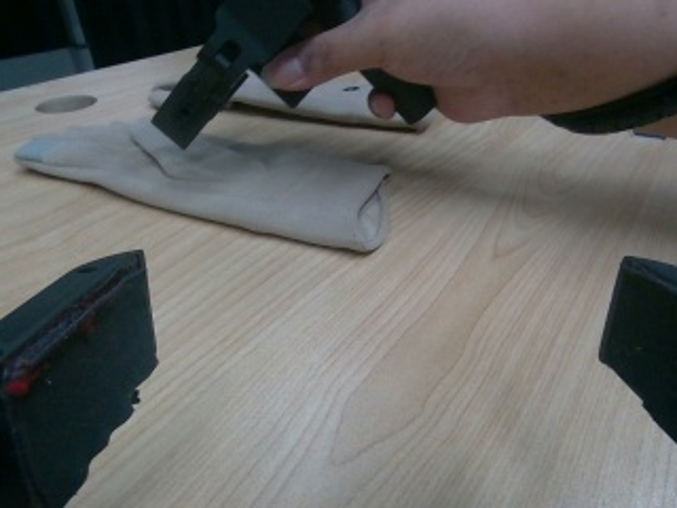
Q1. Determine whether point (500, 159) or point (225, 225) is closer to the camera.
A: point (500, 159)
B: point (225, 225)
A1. B

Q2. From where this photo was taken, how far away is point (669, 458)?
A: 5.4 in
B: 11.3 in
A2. A

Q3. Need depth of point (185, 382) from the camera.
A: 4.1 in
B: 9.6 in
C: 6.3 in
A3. C

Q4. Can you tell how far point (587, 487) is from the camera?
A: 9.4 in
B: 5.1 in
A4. B

